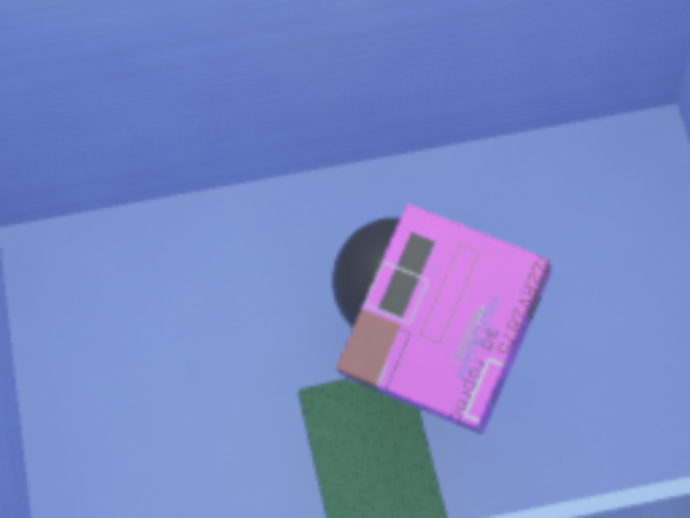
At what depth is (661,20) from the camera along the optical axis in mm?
788

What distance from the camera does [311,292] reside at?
0.820 m

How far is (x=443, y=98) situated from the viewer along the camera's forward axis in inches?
32.13

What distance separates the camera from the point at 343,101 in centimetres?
80.2
